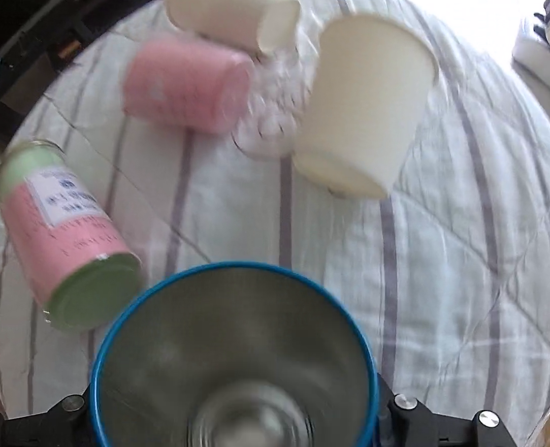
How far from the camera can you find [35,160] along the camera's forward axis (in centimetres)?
16.7

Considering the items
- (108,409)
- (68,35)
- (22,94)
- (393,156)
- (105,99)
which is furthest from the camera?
(22,94)

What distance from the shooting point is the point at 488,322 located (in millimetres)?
146

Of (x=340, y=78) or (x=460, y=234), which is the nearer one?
(x=340, y=78)

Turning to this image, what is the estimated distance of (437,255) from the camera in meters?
0.16

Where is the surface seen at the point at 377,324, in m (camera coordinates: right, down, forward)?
(0.057, 0.053, 0.158)

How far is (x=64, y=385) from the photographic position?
168 millimetres

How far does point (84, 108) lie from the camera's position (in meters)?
0.24

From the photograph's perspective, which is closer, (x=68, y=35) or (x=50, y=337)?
(x=50, y=337)

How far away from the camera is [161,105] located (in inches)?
6.94

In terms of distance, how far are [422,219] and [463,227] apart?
28 mm

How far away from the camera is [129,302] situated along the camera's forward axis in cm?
18.4

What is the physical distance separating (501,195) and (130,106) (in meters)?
0.25

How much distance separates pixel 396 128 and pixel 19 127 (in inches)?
78.87

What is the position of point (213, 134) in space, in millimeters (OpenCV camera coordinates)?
(-41, -63, 209)

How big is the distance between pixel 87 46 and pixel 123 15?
0.23 meters

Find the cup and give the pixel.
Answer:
[233,392]

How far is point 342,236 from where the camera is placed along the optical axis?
0.17 meters
